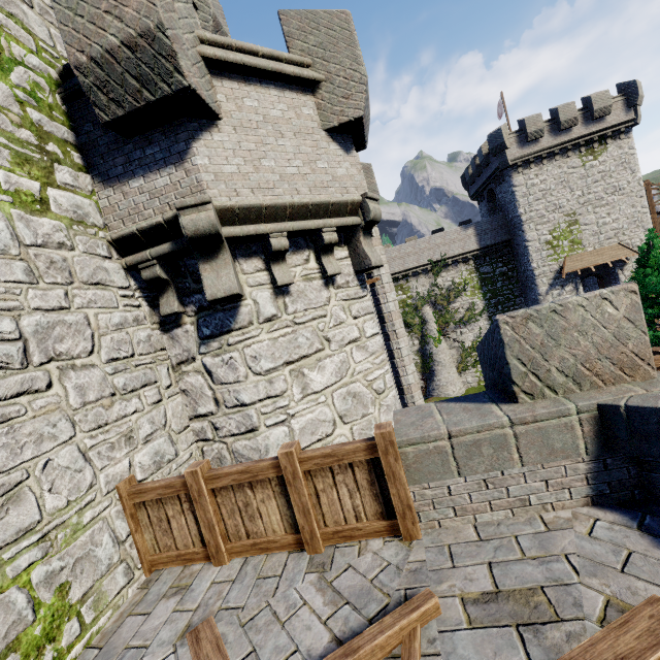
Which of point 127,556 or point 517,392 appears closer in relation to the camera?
point 517,392

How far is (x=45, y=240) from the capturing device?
3980 millimetres

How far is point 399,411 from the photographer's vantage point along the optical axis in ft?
14.1

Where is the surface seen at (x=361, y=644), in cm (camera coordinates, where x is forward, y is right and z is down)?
(245, 23, 233)

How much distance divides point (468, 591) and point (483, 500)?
35.6 inches

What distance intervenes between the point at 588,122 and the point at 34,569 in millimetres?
39242

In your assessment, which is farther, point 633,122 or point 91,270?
point 633,122

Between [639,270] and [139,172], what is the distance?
18.5 meters

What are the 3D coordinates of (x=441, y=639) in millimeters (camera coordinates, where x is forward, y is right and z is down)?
(2447, 830, 2298)

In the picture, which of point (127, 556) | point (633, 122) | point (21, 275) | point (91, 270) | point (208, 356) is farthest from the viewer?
point (633, 122)

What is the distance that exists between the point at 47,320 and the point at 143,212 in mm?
2017

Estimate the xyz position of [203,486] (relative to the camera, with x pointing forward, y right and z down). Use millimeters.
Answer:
(3840, -1470, 1818)

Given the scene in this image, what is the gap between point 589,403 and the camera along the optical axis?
319 centimetres

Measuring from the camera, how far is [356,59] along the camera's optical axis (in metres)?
5.81

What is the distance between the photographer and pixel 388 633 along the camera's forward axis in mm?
2471

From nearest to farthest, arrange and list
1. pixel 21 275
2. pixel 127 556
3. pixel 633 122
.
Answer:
1. pixel 21 275
2. pixel 127 556
3. pixel 633 122

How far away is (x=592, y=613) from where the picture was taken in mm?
2350

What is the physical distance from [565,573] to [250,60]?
24.0ft

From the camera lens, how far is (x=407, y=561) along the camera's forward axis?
3244mm

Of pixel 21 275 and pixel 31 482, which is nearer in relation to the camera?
pixel 31 482

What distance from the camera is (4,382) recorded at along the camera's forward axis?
3199 mm

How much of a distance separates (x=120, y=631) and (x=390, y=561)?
9.34 ft

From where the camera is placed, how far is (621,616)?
2252mm
